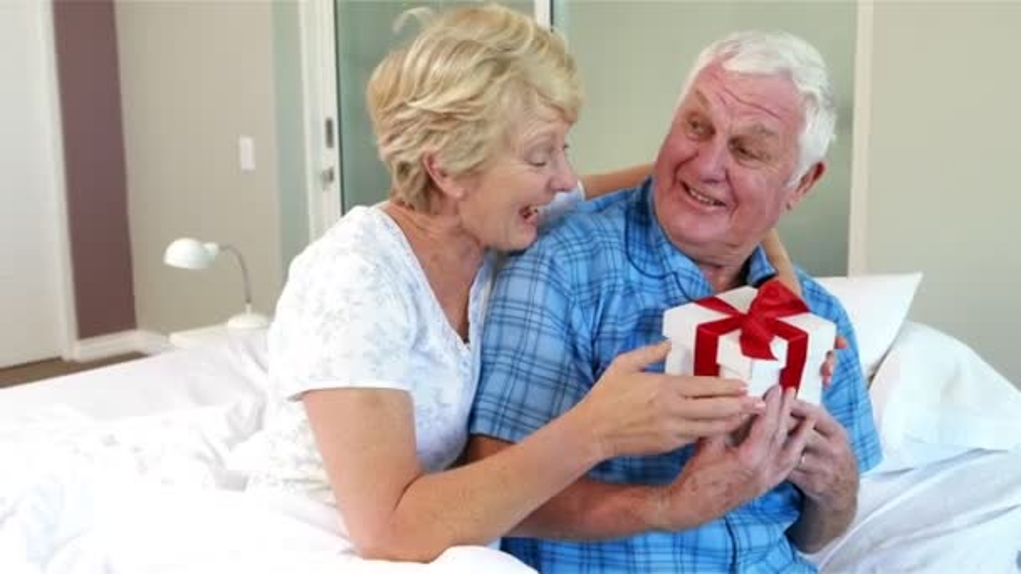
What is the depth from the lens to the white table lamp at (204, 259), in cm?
256.2
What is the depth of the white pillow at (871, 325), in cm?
181.4
